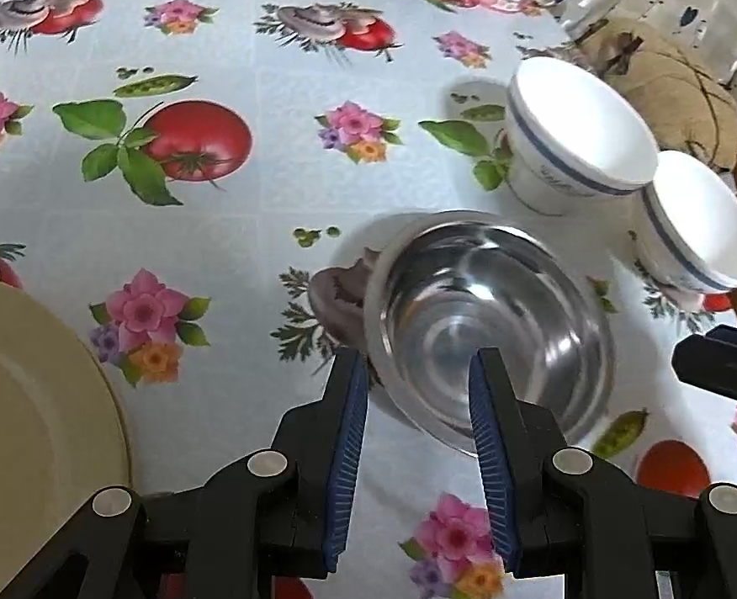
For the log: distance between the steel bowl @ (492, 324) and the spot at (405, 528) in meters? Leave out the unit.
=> 0.120
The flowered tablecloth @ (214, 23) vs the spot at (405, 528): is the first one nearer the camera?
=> no
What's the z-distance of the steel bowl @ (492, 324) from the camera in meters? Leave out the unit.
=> 0.275
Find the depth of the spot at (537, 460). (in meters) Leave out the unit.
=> 0.081
